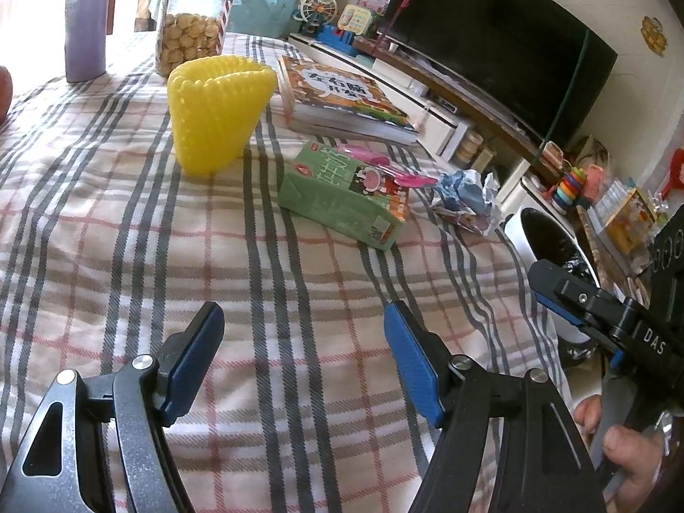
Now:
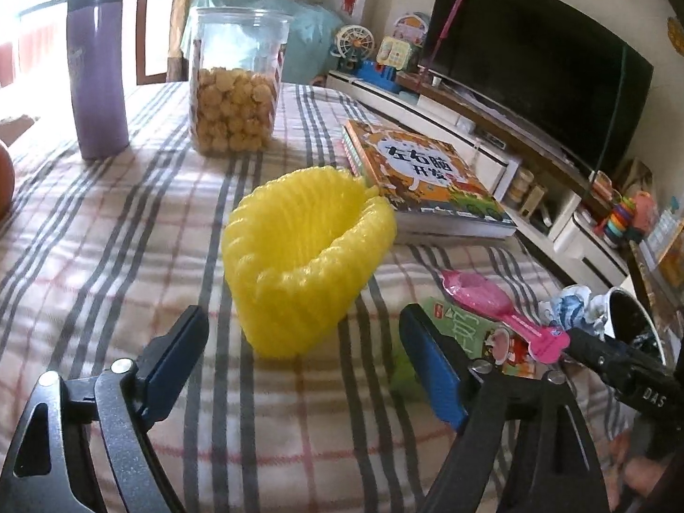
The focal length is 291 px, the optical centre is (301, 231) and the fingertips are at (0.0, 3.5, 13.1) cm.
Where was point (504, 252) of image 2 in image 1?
[403, 150]
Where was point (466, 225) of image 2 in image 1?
[367, 124]
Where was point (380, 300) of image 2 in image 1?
[279, 153]
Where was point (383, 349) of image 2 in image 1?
[277, 181]
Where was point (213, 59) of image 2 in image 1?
[177, 6]
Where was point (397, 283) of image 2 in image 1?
[295, 146]
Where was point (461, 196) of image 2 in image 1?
[367, 107]
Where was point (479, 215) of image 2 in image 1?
[380, 119]
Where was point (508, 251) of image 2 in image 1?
[409, 150]
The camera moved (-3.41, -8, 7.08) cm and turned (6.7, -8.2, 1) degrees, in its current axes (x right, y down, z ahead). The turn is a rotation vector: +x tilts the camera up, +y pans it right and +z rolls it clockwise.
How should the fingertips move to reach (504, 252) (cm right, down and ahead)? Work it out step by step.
Match in image 1: (403, 150)
Lens distortion: too large to triangulate
Depth by eye ≈ 22.6 cm
Right of the camera ≈ 19.3 cm
Down from the camera ≈ 2.1 cm
Offset = (right, down, depth) - fingertips = (19.3, 2.1, 22.6) - (0.0, 3.5, 13.1) = (19.3, -1.4, 9.5) cm
Between the fingers? no
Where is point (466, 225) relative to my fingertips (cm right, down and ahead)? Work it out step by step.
Match in image 1: (367, 124)
Lens distortion: too large to triangulate
Depth by eye ≈ 22.9 cm
Right of the camera ≈ 14.7 cm
Down from the camera ≈ -0.5 cm
Offset = (right, down, depth) - fingertips = (14.7, -0.5, 22.9) - (0.0, 3.5, 13.1) = (14.7, -4.0, 9.8) cm
Between the fingers? no
